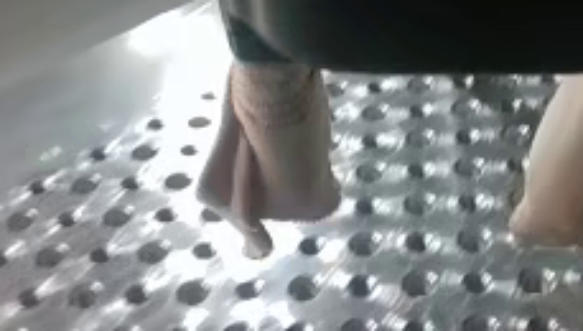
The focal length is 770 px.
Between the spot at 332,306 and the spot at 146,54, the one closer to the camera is the spot at 332,306.
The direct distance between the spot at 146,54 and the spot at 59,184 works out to 7 cm.
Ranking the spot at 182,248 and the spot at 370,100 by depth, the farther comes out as the spot at 370,100.
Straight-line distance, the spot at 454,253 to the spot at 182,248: 7 cm.
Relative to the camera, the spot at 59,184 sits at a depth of 24 cm.
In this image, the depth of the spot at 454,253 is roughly 19 cm.
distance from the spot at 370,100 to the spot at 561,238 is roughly 10 cm
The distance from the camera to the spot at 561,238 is 16 cm.
